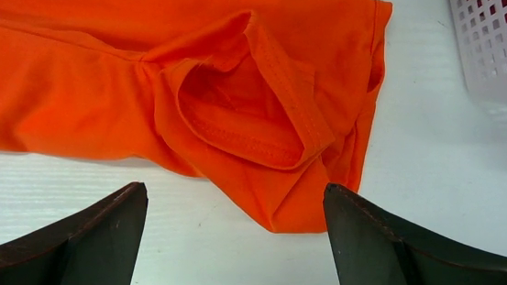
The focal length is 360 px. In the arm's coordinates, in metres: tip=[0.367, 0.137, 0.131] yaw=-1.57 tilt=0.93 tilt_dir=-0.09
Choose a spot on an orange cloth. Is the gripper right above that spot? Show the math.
Orange cloth: at (233, 78)
Going straight down, the gripper lands at: (220, 182)
Error right in the image ≈ 0.010 m
Error up in the image ≈ 0.070 m
Image right, in the arm's axes = (cos(yaw), sin(yaw)) = (cos(-1.57), sin(-1.57)) = (0.001, -1.000)
Image up, in the arm's axes = (-sin(yaw), cos(yaw)) = (1.000, 0.001)
Move = error right × image right + error up × image up = 0.010 × (0.001, -1.000) + 0.070 × (1.000, 0.001) = (0.070, -0.010) m
Target = tip + move = (0.367, 0.137) + (0.070, -0.010) = (0.437, 0.127) m
Length of the move = √(0.070² + (-0.010)²) = 0.071 m
Lined up (within 0.02 m)? 0.071 ≥ 0.02, so no
